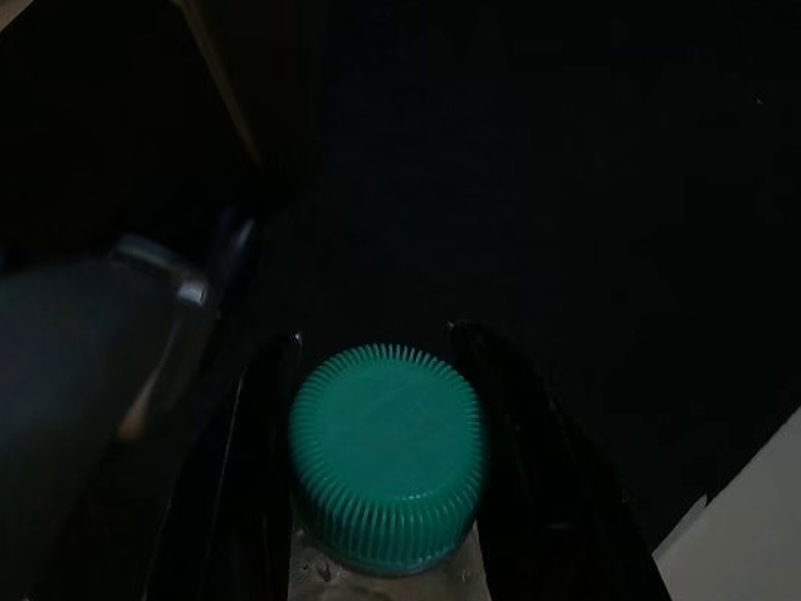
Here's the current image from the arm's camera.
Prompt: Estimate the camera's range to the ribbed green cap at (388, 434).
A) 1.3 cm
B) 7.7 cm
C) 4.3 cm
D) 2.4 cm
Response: B)

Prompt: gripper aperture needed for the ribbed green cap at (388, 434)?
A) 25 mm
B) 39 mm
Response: A)

